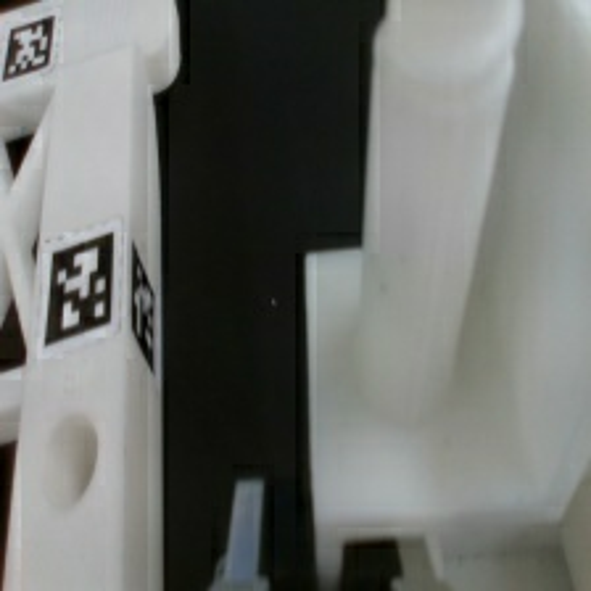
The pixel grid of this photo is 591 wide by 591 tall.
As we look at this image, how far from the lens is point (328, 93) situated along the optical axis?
191 millimetres

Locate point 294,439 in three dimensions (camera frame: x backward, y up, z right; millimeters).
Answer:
(-140, -28, -2)

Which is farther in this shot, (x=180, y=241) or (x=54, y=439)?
(x=180, y=241)

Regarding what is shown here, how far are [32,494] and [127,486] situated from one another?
24 millimetres

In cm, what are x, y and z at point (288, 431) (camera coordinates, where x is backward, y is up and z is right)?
(-14.1, -2.7, -0.4)

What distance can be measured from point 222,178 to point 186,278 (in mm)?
31

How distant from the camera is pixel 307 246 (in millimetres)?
165

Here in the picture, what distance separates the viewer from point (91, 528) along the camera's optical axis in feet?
0.348

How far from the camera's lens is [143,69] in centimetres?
17.5

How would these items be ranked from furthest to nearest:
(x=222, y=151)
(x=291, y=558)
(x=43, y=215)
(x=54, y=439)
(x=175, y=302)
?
(x=222, y=151), (x=175, y=302), (x=43, y=215), (x=54, y=439), (x=291, y=558)

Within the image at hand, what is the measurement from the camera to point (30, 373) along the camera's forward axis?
12.2 centimetres

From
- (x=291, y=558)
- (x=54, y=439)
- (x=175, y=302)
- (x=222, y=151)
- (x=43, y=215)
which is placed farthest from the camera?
(x=222, y=151)

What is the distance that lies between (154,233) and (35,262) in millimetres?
43

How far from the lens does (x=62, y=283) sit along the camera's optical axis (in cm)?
13.1

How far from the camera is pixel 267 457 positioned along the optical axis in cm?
13.9

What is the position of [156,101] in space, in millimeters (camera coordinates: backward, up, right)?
(-192, 49, -65)

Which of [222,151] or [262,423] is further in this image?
[222,151]

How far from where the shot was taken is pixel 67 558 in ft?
0.342

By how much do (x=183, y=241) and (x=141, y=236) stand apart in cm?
2.4

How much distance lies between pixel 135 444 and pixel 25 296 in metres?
0.056

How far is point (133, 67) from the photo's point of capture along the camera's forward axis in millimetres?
162

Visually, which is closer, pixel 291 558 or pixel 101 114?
pixel 291 558

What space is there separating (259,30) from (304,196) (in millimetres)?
65
